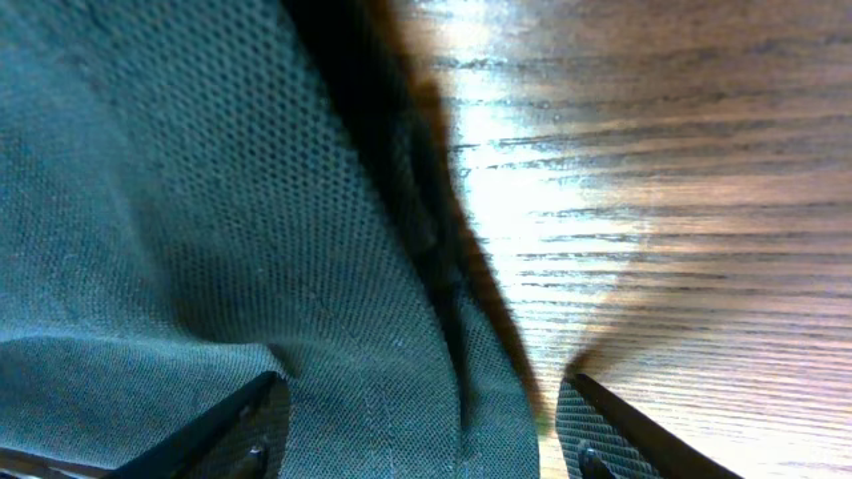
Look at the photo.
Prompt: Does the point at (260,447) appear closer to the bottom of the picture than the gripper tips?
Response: yes

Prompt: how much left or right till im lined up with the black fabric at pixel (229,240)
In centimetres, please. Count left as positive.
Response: 3.2

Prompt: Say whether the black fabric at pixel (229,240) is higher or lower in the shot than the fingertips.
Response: higher

